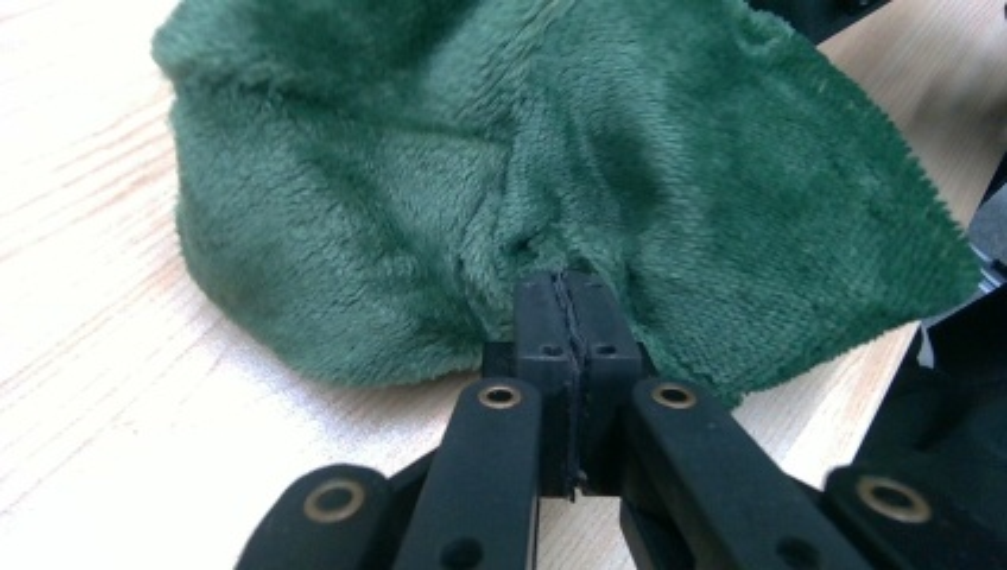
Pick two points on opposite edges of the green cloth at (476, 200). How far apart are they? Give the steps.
Real size ≈ 12.8 cm
Opposite edges: (181, 200), (936, 200)
Size in pixels = 936 − 181 = 755 px
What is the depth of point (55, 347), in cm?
11.0
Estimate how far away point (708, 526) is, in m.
0.05
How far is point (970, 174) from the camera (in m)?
0.20
